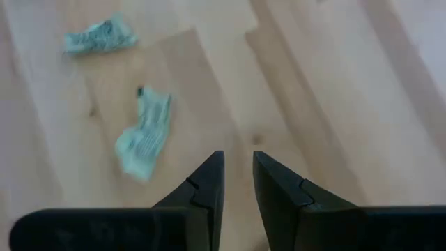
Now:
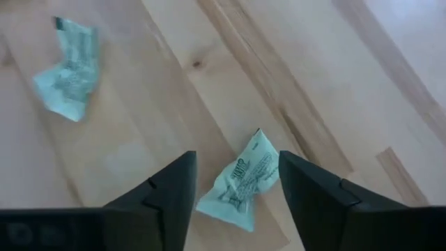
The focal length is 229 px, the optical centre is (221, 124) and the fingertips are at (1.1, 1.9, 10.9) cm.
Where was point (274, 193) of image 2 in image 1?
out of view
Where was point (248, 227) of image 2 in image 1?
out of view
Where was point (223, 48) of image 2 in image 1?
[283, 126]
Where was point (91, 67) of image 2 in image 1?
[160, 132]
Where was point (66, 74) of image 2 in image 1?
[139, 138]
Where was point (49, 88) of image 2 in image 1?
[125, 150]
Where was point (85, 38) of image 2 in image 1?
[160, 108]
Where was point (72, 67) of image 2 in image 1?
[145, 132]
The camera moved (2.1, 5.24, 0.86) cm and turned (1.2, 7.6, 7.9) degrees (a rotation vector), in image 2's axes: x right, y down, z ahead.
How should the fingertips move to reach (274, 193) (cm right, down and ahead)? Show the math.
In image 1: out of view, so can't triangulate
Depth by eye ≈ 14.0 cm
Right of the camera = (x - centre x) × depth / focal length = (274 - 221) × 14.0 / 229 = 3.2 cm
Down from the camera = (y - centre y) × depth / focal length = (193 - 124) × 14.0 / 229 = 4.2 cm
Offset = (right, down, depth) - fingertips = (3.2, 4.2, 14.0) - (1.1, 1.9, 10.9) = (2.1, 2.3, 3.1) cm
Would the fingertips close on that exact spot? no
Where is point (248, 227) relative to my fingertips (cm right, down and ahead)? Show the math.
In image 1: out of view, so can't triangulate
Depth by eye ≈ 13.3 cm
Right of the camera = (x - centre x) × depth / focal length = (248 - 221) × 13.3 / 229 = 1.6 cm
Down from the camera = (y - centre y) × depth / focal length = (227 - 124) × 13.3 / 229 = 6.0 cm
Offset = (right, down, depth) - fingertips = (1.6, 6.0, 13.3) - (1.1, 1.9, 10.9) = (0.5, 4.1, 2.4) cm
Would the fingertips close on that exact spot? no
